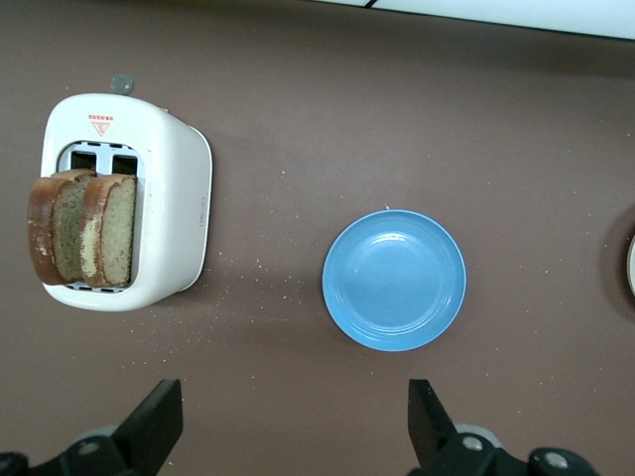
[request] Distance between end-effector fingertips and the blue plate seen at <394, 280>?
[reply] 15.8 inches
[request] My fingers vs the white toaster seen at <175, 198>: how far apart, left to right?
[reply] left by 5.7 inches
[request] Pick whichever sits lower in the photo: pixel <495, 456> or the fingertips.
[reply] pixel <495, 456>
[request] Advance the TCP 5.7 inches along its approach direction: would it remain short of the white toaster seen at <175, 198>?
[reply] yes
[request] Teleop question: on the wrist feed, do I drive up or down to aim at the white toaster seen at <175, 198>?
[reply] up
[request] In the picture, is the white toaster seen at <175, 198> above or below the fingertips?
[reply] above
